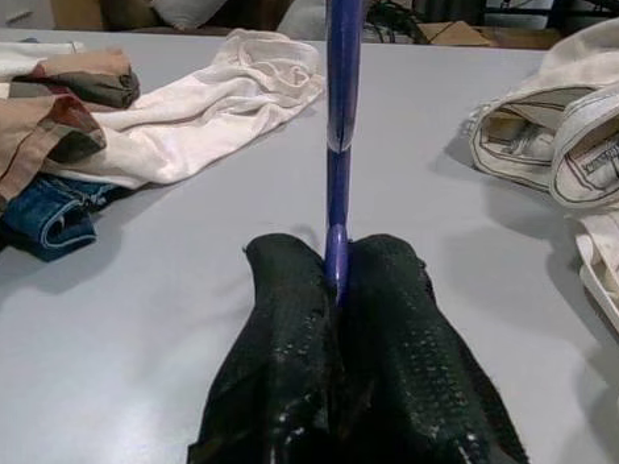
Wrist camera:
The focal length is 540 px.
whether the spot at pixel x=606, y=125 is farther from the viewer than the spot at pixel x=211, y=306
Yes.

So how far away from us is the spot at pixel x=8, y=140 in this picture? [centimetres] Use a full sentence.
Measured from the camera, the spot at pixel x=8, y=140 is 28.0 centimeters away.

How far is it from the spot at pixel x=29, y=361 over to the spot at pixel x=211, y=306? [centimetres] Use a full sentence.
As the crow flies, the spot at pixel x=29, y=361 to the spot at pixel x=211, y=306 is 9.0 centimeters.

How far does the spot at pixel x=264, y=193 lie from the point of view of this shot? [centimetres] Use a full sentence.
Relative to the camera, the spot at pixel x=264, y=193 sits at a depth of 38.7 centimeters.

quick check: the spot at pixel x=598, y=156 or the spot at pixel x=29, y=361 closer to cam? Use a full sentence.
In the depth comparison of the spot at pixel x=598, y=156 and the spot at pixel x=29, y=361, the closer one is the spot at pixel x=29, y=361.

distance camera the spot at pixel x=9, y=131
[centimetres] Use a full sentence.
Along the camera's viewing axis, the spot at pixel x=9, y=131 is 28.2 centimeters out.

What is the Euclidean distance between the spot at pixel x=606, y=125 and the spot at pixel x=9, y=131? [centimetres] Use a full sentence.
The actual distance between the spot at pixel x=606, y=125 and the spot at pixel x=9, y=131 is close to 36.1 centimeters.

